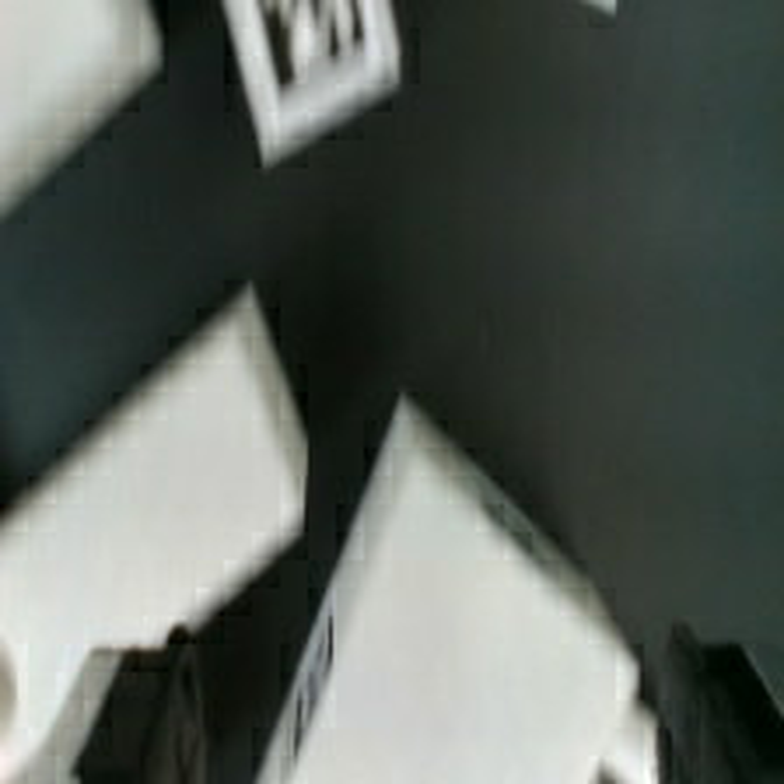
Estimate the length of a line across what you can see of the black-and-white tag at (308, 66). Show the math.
True size ≈ 3.0 cm
Opposite edges: (247, 82), (397, 45)
Size in pixels = √((397 - 247)² + (82 - 45)²) = 154 px
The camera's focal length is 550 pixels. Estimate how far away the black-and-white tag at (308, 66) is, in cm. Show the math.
Depth = focal length × true size / size in pixels = 550 × 3.0 / 154 = 10.7 cm
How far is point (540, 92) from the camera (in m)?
0.146
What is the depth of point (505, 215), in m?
0.150
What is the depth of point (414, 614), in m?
0.140
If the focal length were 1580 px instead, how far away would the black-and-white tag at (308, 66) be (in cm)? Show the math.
Depth = focal length × true size / size in pixels = 1580 × 3.0 / 154 = 30.8 cm
